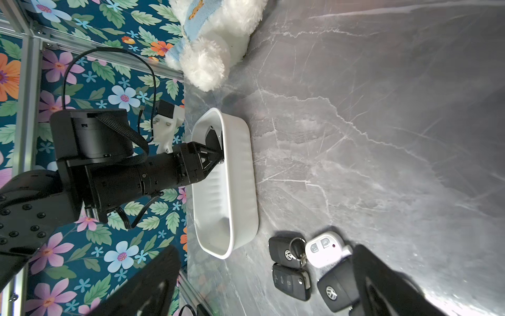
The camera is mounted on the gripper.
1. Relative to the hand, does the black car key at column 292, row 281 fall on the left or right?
right
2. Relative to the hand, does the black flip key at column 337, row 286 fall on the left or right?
right
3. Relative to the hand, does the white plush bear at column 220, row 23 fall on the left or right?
left
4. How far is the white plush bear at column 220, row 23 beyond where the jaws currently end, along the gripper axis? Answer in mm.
approximately 288 mm
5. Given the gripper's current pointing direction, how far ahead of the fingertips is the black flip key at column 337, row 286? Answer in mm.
approximately 50 mm
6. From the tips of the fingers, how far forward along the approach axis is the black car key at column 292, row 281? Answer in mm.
approximately 80 mm
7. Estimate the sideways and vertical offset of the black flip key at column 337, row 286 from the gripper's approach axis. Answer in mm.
right by 85 mm / down by 118 mm
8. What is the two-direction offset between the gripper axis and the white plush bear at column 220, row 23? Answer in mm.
left by 66 mm / up by 138 mm
